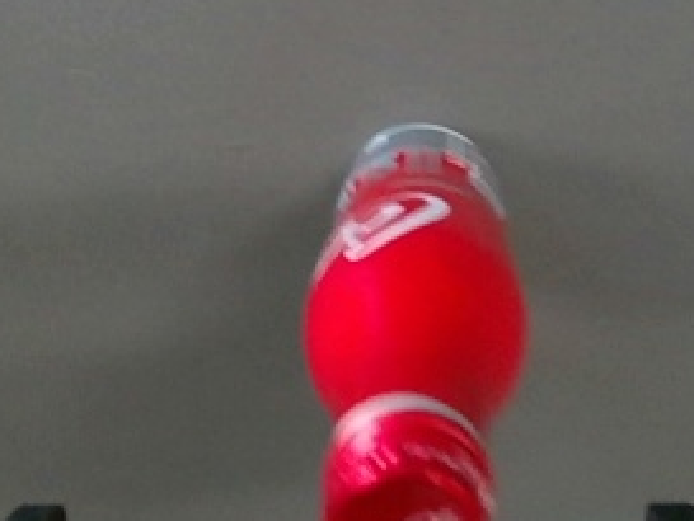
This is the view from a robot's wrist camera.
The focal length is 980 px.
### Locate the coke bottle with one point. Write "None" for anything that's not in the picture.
<413, 379>

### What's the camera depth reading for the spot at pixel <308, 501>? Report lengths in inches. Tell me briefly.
Somewhere near 14.0 in.

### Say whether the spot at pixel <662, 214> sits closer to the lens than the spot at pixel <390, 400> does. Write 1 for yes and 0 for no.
0

